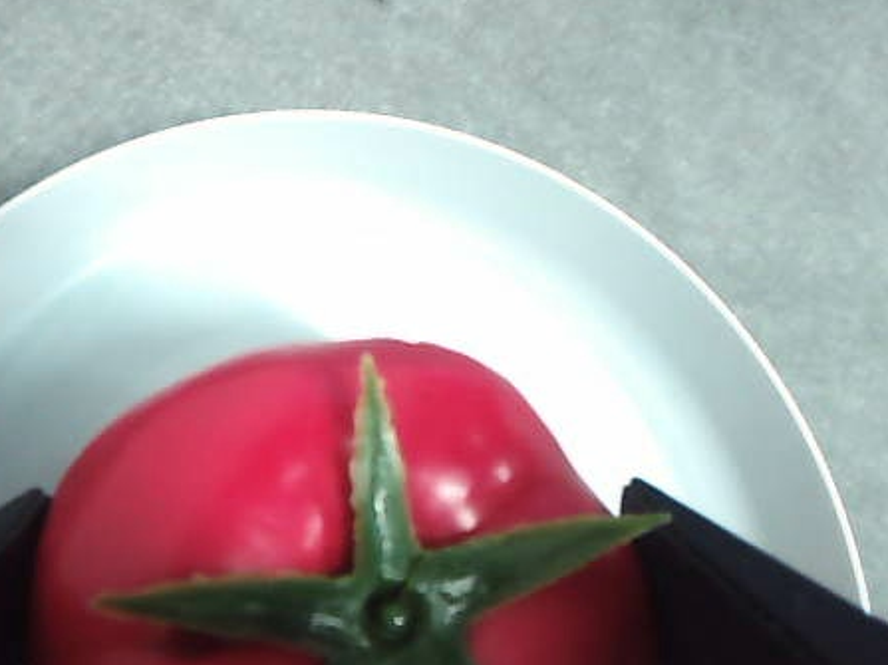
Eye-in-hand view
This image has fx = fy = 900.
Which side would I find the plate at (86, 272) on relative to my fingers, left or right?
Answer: left
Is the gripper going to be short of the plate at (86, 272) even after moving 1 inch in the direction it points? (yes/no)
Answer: yes
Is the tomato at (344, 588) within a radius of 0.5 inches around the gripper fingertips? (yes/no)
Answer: no
